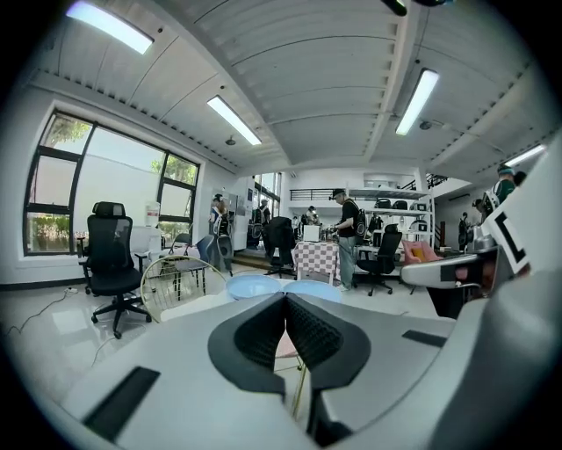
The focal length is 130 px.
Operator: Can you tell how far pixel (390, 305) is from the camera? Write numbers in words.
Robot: one hundred twenty-five centimetres
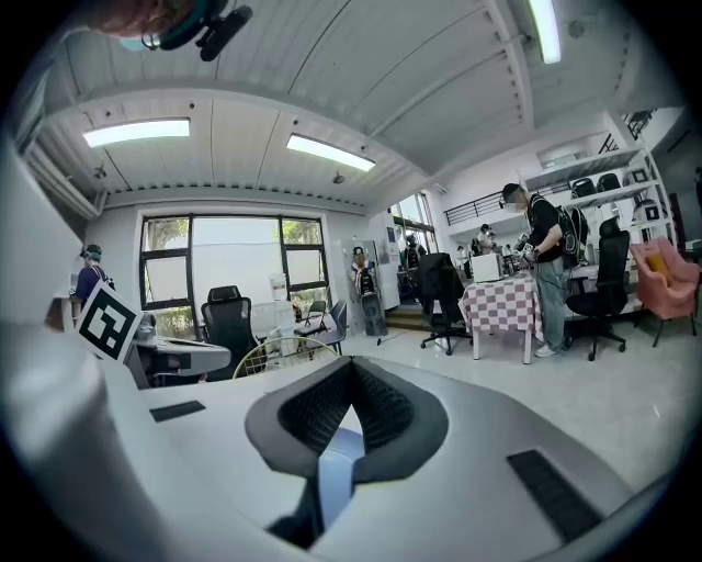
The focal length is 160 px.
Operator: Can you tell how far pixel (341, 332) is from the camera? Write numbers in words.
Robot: one hundred sixty-nine centimetres
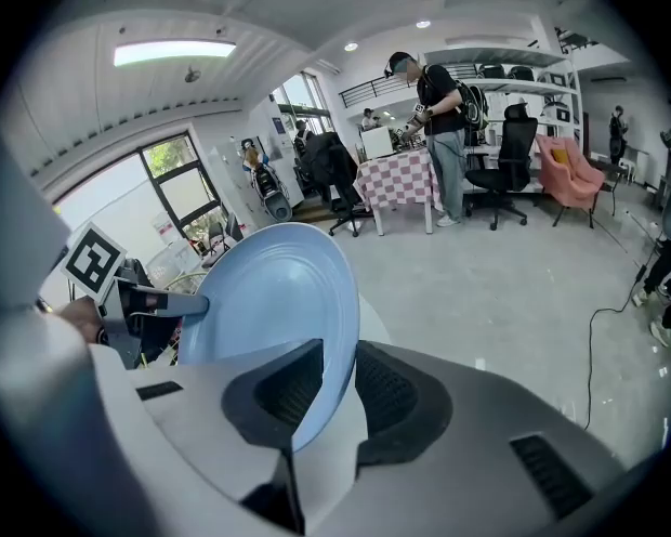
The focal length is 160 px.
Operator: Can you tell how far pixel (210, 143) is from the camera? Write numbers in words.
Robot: one hundred ninety-one centimetres
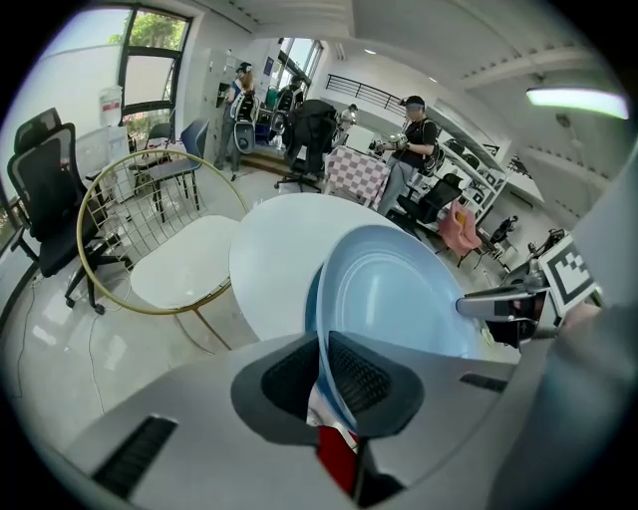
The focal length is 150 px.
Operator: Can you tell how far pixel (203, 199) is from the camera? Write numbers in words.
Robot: one hundred twenty-seven centimetres
